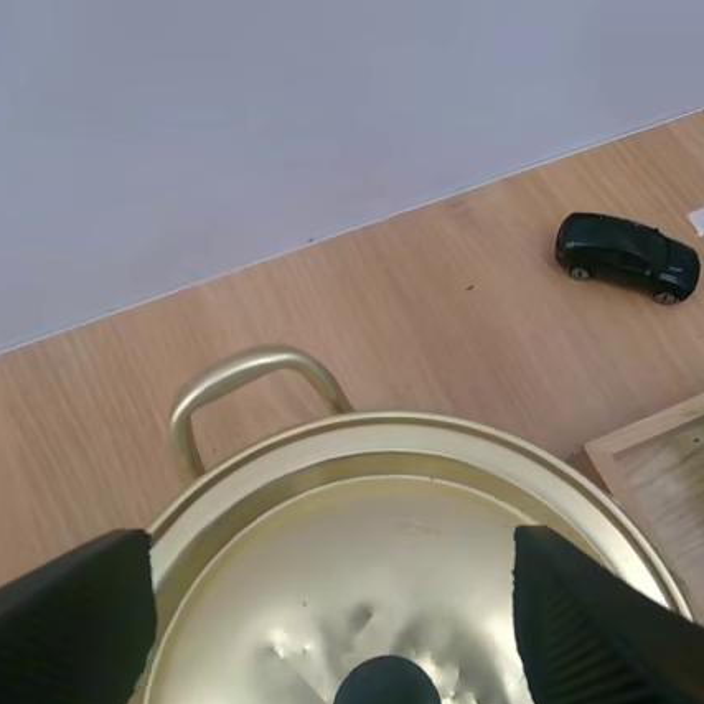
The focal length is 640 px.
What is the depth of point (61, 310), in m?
0.283
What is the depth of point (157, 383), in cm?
28.3
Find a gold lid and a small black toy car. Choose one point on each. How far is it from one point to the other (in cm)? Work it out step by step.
Gold lid: pixel (350, 543), depth ≈ 18.8 cm
Small black toy car: pixel (599, 246), depth ≈ 29.1 cm
Difference in the image plane ≈ 15.3 cm
Depth difference = 29.1 - 18.8 = 10.3 cm
Distance = √(difference in the image plane² + depth difference²) = √(15.3² + 10.3²) = 18.4 cm
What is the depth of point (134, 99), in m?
0.210
